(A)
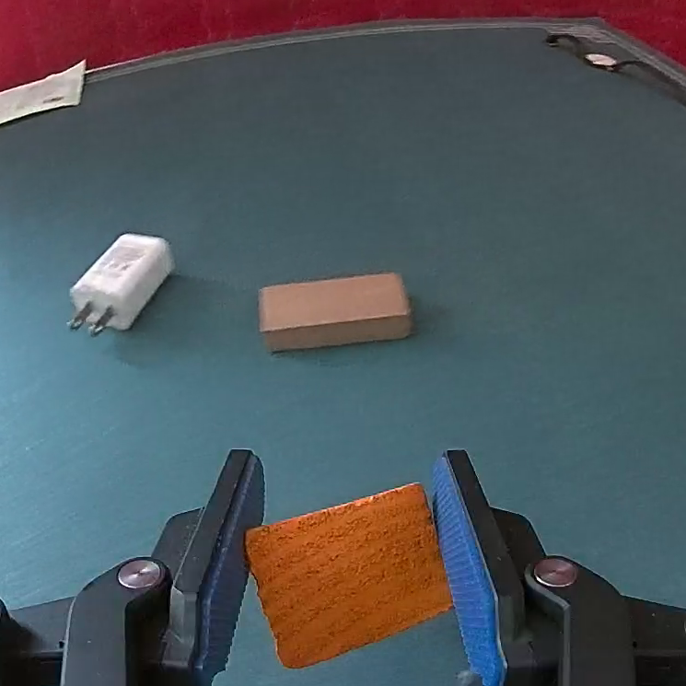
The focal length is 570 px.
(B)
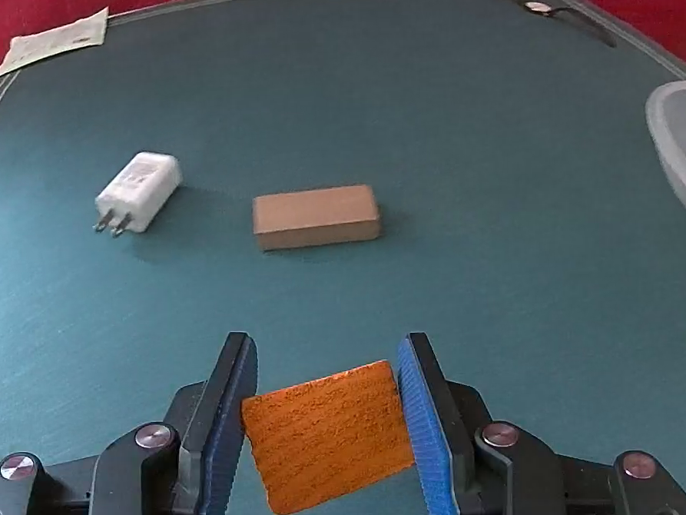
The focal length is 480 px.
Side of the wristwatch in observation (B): right.
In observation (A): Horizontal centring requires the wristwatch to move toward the left.
